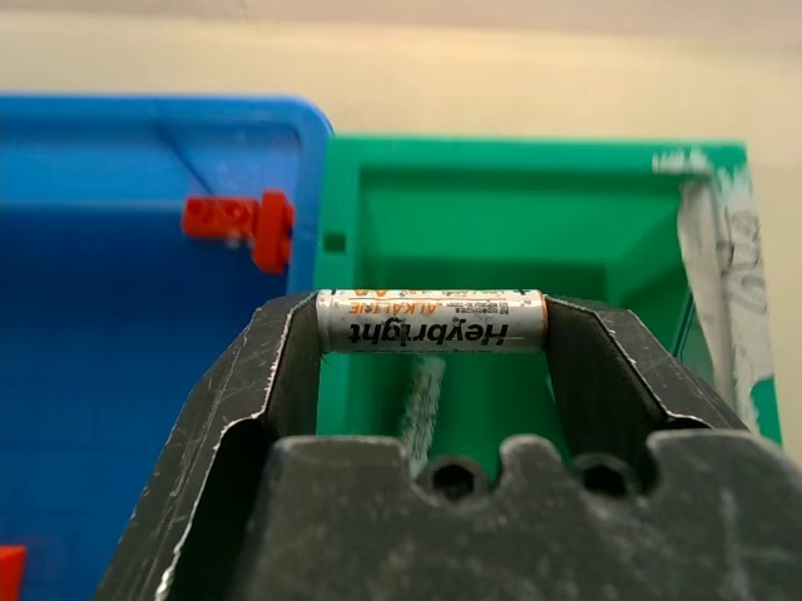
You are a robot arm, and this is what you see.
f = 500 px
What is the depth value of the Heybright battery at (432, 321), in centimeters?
~10 cm
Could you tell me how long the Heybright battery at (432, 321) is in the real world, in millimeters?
~46 mm
